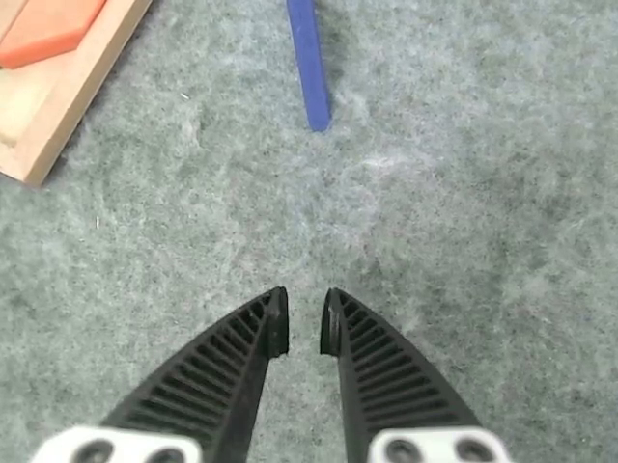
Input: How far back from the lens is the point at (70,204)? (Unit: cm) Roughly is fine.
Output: approximately 16 centimeters
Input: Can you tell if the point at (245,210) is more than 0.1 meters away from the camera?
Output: yes
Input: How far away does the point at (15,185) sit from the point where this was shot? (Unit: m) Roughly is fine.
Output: approximately 0.16 meters
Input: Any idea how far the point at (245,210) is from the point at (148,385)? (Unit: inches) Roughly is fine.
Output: approximately 3 inches
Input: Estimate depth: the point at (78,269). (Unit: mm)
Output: approximately 161 millimeters
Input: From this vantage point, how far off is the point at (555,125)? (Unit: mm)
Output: approximately 179 millimeters
